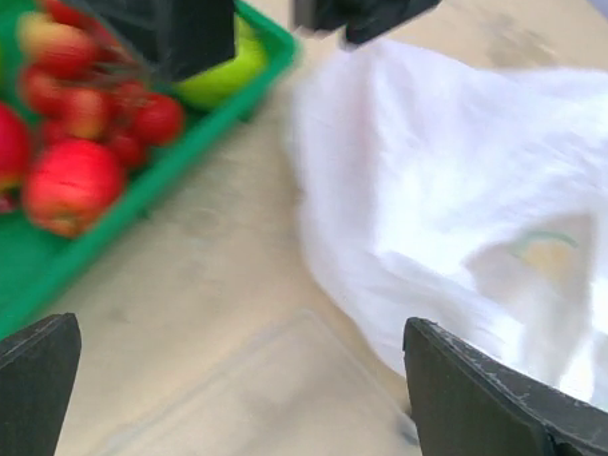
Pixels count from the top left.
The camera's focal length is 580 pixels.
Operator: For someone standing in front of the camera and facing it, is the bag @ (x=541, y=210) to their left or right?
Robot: left
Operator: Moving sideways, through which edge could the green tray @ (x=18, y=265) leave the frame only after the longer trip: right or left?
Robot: right
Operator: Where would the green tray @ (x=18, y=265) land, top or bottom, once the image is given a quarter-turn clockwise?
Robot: top
